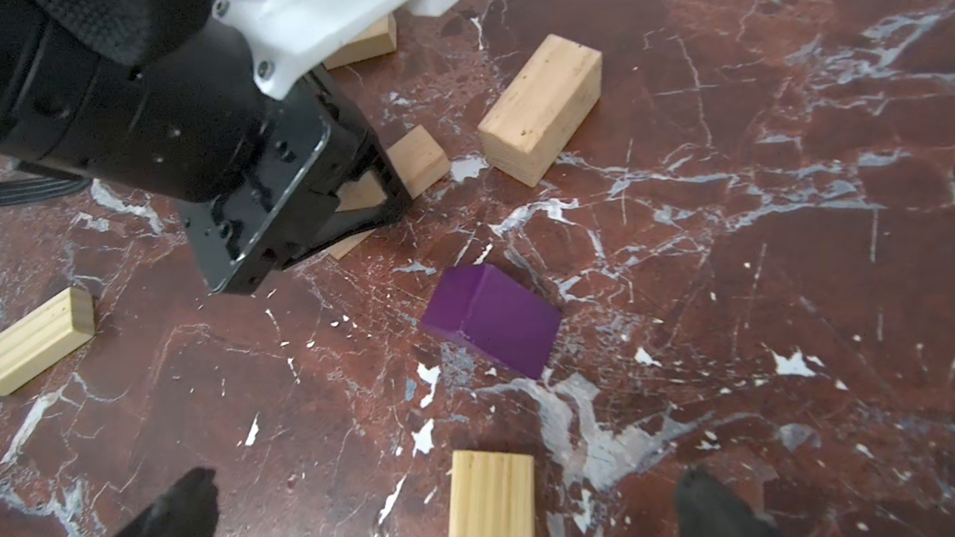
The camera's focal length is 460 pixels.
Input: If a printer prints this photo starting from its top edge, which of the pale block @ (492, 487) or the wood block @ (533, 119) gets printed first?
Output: the wood block
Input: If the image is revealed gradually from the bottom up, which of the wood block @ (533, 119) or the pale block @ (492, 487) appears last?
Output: the wood block
